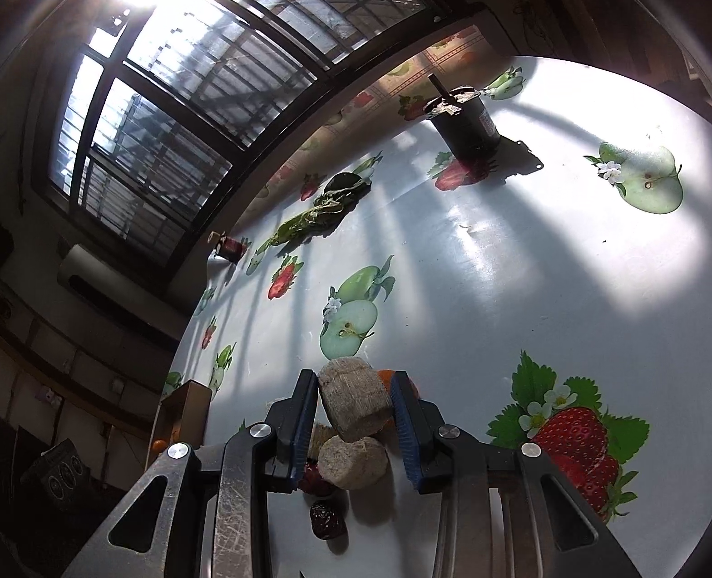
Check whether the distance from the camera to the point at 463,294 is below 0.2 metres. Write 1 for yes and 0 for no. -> 1
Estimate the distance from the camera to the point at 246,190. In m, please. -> The camera is 1.257 metres from the point at 246,190.
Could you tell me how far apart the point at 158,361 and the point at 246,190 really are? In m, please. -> Around 1.500 metres, point to point.
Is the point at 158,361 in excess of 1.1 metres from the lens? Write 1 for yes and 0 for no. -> 1
